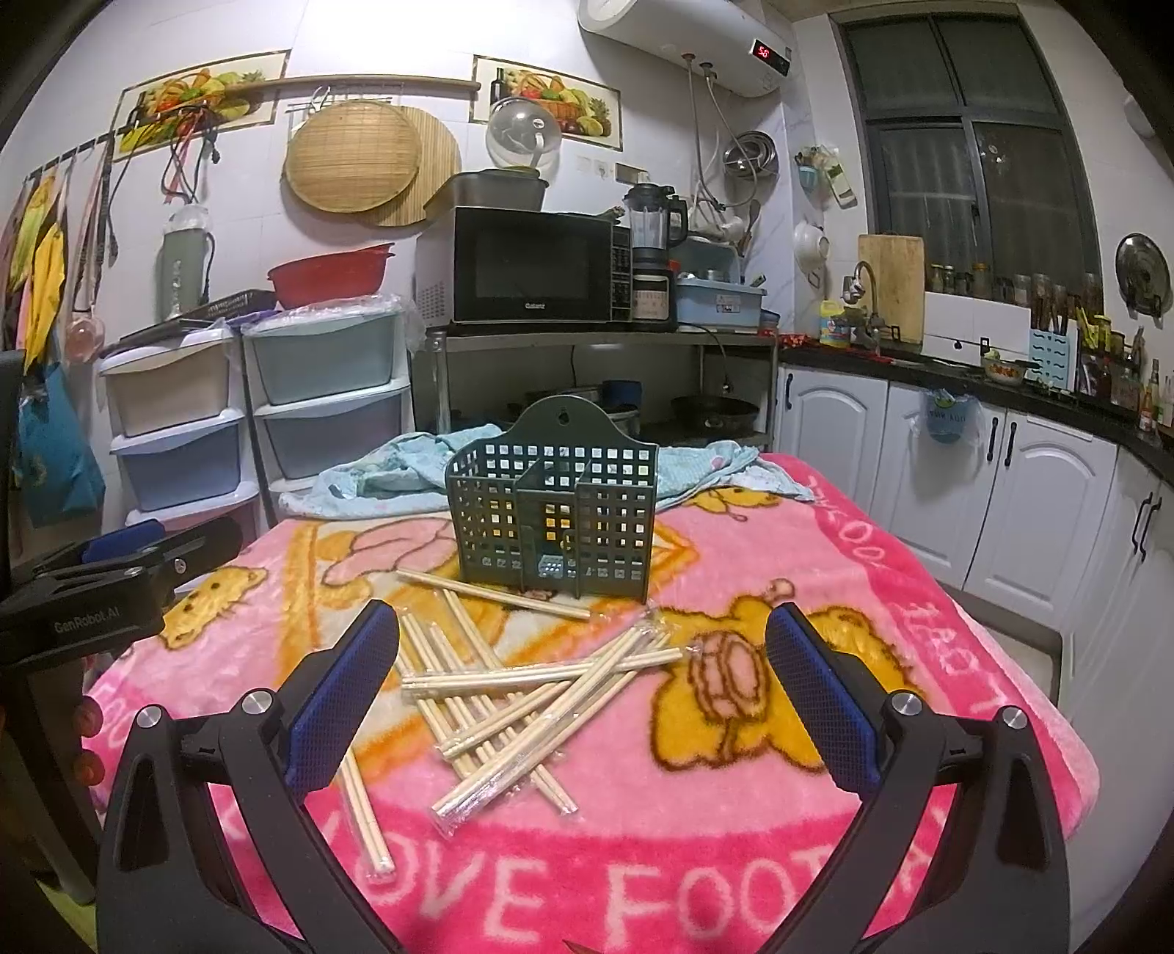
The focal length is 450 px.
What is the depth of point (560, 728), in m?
0.238
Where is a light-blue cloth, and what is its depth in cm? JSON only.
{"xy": [397, 478], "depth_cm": 59.7}
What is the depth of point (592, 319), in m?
1.014
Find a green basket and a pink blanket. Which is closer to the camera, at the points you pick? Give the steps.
Green basket: pixel (552, 501), depth ≈ 36.3 cm
Pink blanket: pixel (711, 809), depth ≈ 18.4 cm
Depths: 18.4 < 36.3
Closer: pink blanket
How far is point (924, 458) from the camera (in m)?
1.078
